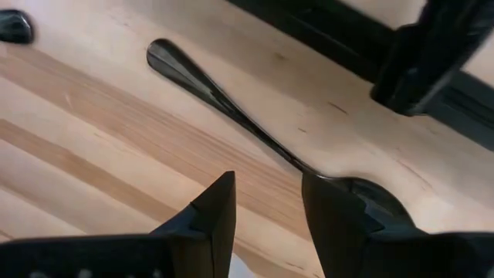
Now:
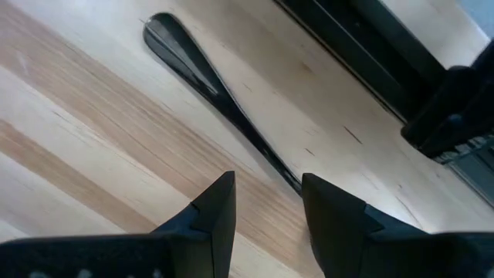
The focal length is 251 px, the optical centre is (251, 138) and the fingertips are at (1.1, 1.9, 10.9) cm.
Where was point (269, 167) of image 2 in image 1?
[270, 151]
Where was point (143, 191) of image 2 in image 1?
[171, 188]
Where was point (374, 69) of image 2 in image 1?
[333, 45]
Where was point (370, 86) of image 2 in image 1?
[337, 60]
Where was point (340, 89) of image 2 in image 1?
[316, 69]
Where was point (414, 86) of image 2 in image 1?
[373, 51]
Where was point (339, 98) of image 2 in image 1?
[317, 77]
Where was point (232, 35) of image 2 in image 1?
[216, 44]
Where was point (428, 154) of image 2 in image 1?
[397, 109]
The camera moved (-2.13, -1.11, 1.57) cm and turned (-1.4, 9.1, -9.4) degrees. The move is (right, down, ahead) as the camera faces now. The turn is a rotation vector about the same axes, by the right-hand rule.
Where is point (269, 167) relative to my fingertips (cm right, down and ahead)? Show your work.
Same point in image 1: (270, 151)
Lens distortion: small
Without the rotation = (270, 151) rotated by (1.4, -9.1, 9.4) degrees = (228, 145)
Shift in x = 228 − 269 = -41 px
Pixels from centre = 228 − 251 = -23 px
Depth = (focal length × move right − pixels from centre × move ahead) / shift = (251 × (-2.13) − (-23) × 1.57) / (-41) = (-534.63 − (-36.11)) / (-41) = -498.52 / (-41) = 12.2 cm
Right of the camera = (x − centre x) × depth / focal length = (269 − 251) × 12.2 / 251 = 0.9 cm
Down from the camera = (y − centre y) × depth / focal length = (167 − 138) × 12.2 / 251 = 1.4 cm
Offset = (right, down, depth) − fingertips = (0.9, 1.4, 12.2) − (1.1, 1.9, 10.9) = (-0.2, -0.5, 1.3) cm
Between the fingers? maybe
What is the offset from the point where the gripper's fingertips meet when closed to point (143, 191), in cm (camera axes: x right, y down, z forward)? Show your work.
Same point in image 1: (171, 188)
Lens distortion: small
Without the rotation = (171, 188) rotated by (1.4, -9.1, 9.4) degrees = (118, 167)
Shift in x = 118 − 143 = -25 px
Pixels from centre = 118 − 251 = -133 px
Depth = (focal length × move right − pixels from centre × move ahead) / shift = (251 × (-2.13) − (-133) × 1.57) / (-25) = (-534.63 − (-208.81)) / (-25) = -325.82 / (-25) = 13.0 cm
Right of the camera = (x − centre x) × depth / focal length = (143 − 251) × 13.0 / 251 = -5.6 cm
Down from the camera = (y − centre y) × depth / focal length = (191 − 138) × 13.0 / 251 = 2.7 cm
Offset = (right, down, depth) − fingertips = (-5.6, 2.7, 13.0) − (1.1, 1.9, 10.9) = (-6.7, 0.8, 2.1) cm
Between the fingers? no
